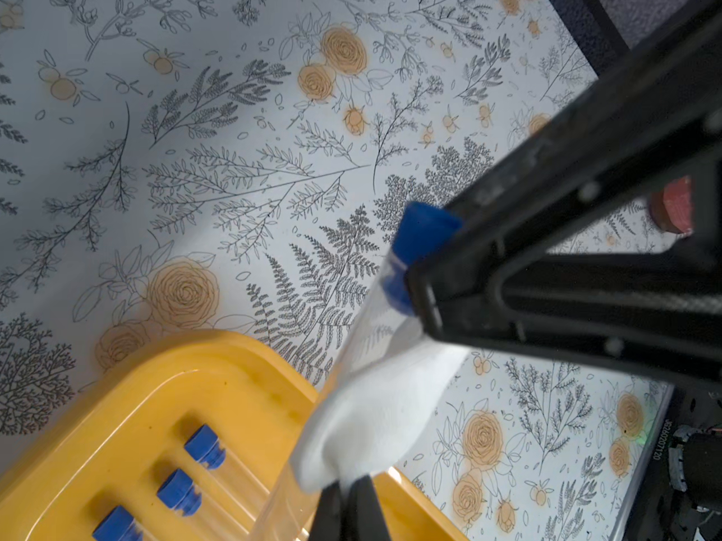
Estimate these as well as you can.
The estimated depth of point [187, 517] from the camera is 193 millimeters.
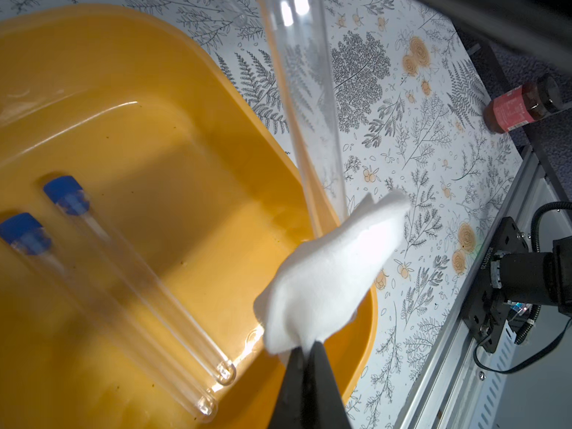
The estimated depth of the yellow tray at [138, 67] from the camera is 161 millimeters.
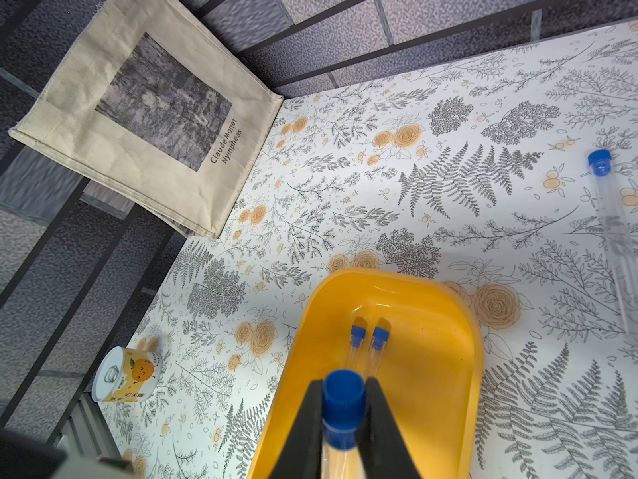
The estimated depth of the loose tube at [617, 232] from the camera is 206 millimeters.
